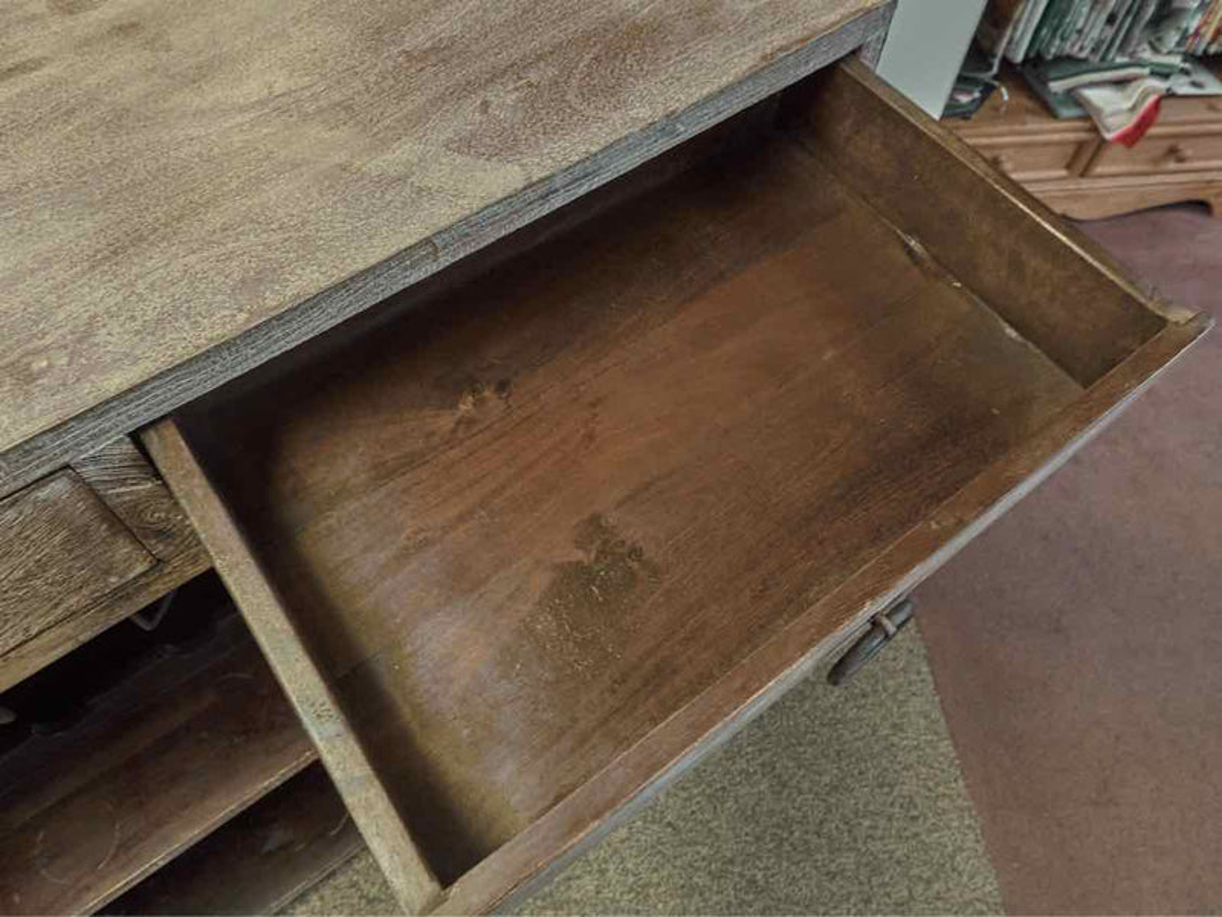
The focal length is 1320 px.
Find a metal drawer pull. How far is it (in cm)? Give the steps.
Position in the image: (872, 641)
Edges: (831, 682), (912, 601)
Apparent size = √((912 - 831)² + (682 - 601)²) = 115 px
Real size ≈ 6.0 cm
Depth = focal length · real size / apparent size = 1320 · 6.0 / 115 = 68.9 cm
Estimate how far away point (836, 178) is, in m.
0.67
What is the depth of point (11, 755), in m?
0.68
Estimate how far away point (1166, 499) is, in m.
0.98
